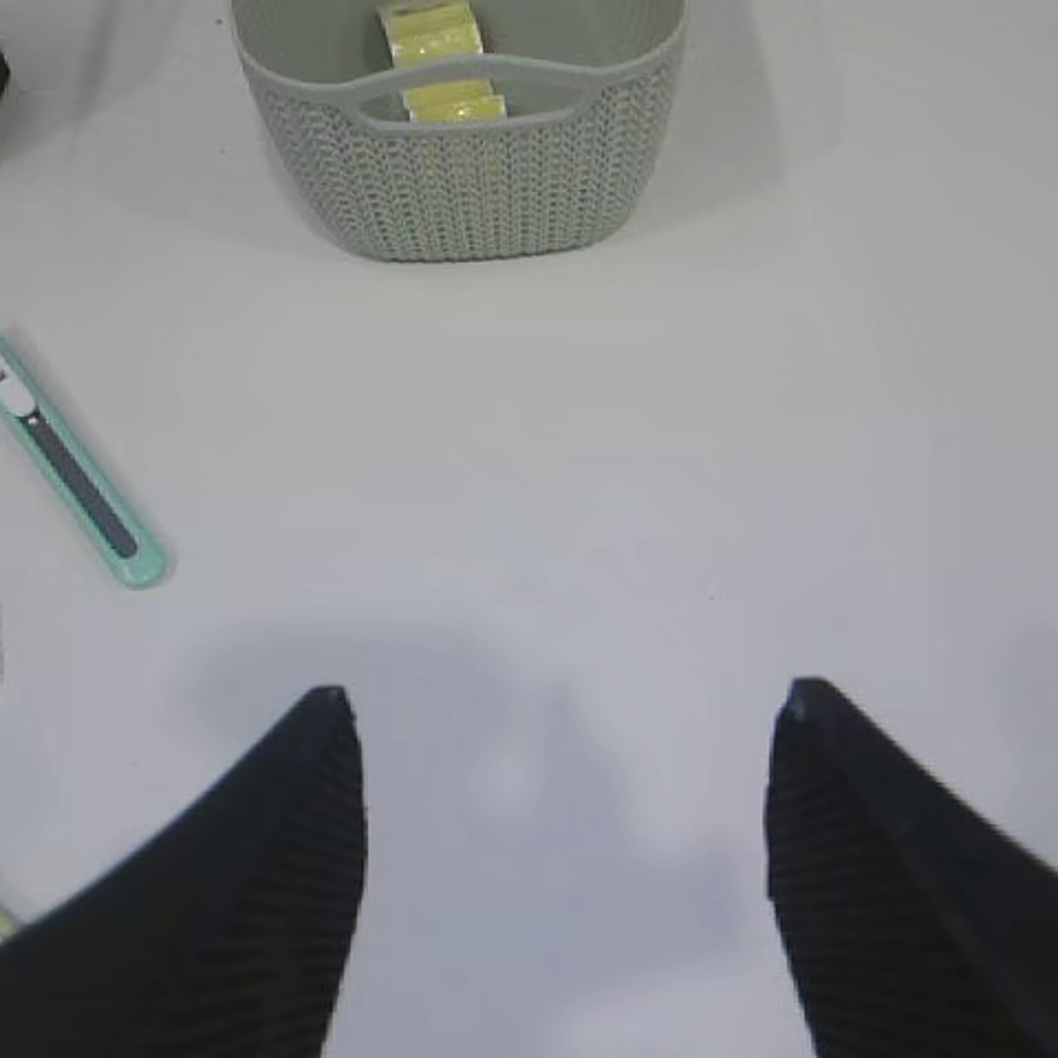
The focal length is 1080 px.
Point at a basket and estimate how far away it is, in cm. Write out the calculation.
Pixel: (545, 177)
Edge pixels: (270, 131), (662, 131)
Size in the image = 662 - 270 = 392 px
True size ≈ 13.2 cm
Distance from the camera = focal length · true size / size in the image = 1080 · 13.2 / 392 = 36.4 cm
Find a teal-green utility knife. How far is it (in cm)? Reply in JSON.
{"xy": [128, 545], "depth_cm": 34.6}
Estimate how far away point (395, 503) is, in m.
0.362
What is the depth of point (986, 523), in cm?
35.8
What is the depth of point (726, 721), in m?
0.322
